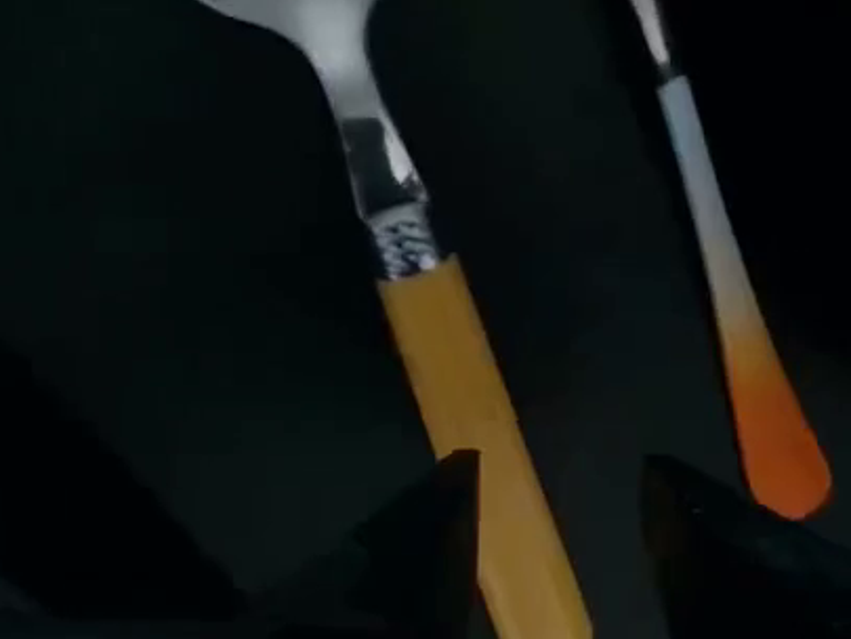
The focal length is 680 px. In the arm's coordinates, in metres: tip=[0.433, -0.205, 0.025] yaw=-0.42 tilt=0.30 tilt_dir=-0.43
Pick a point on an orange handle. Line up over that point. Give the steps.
Orange handle: pixel (528, 581)
Spot straight below the gripper: (543, 451)
Error right in the picture: about -0.005 m
Error up in the picture: about -0.021 m
Picture right, in the arm's axes = (cos(yaw), sin(yaw)) = (cos(-0.42), sin(-0.42)) = (0.913, -0.408)
Picture up, in the arm's axes = (-sin(yaw), cos(yaw)) = (0.408, 0.913)
Move = error right * picture right + error up * picture up = -0.005 * (0.913, -0.408) + (-0.021) * (0.408, 0.913) = (-0.013, -0.017) m
Target = tip + move = (0.433, -0.205) + (-0.013, -0.017) = (0.420, -0.222) m
Length of the move = sqrt((-0.013)^2 + (-0.017)^2) = 0.021 m
Already lined up (within 0.02 m)? 0.021 >= 0.02, so no
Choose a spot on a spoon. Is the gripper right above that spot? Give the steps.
Spoon: pixel (421, 274)
Spot straight below the gripper: (543, 451)
Error right in the picture: about -0.018 m
Error up in the picture: about 0.031 m
Picture right, in the arm's axes = (cos(yaw), sin(yaw)) = (cos(-0.42), sin(-0.42)) = (0.913, -0.408)
Picture up, in the arm's axes = (-sin(yaw), cos(yaw)) = (0.408, 0.913)
Move = error right * picture right + error up * picture up = -0.018 * (0.913, -0.408) + 0.031 * (0.408, 0.913) = (-0.004, 0.036) m
Target = tip + move = (0.433, -0.205) + (-0.004, 0.036) = (0.429, -0.169) m
Length of the move = sqrt((-0.004)^2 + 0.036^2) = 0.036 m
Lined up (within 0.02 m)? 0.036 >= 0.02, so no
